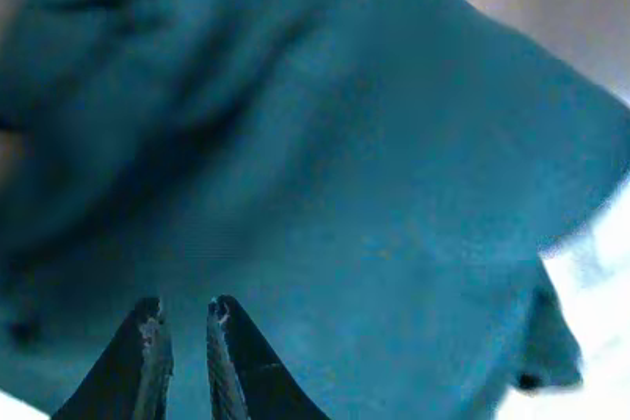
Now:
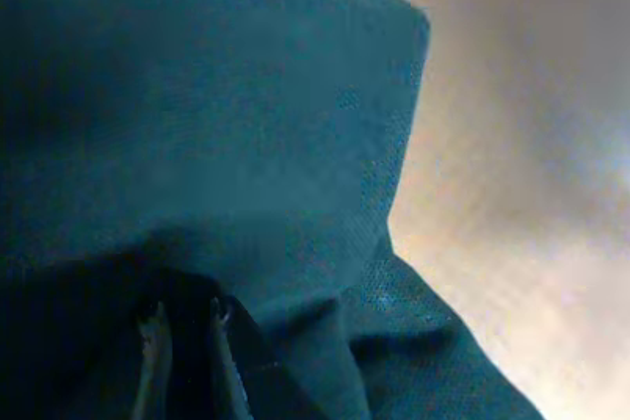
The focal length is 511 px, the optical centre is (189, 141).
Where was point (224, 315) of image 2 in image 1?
on the gripper
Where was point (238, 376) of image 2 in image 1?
on the gripper
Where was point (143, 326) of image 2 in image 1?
on the gripper
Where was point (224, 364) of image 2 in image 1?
on the gripper
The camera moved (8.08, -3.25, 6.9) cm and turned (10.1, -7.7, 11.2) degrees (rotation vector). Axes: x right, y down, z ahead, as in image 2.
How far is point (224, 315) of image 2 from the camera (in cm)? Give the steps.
Same point in image 1: it moves with the camera, so can't triangulate
Estimated depth ≈ 8.3 cm
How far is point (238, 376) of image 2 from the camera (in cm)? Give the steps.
Same point in image 1: it moves with the camera, so can't triangulate
Estimated depth ≈ 6.4 cm
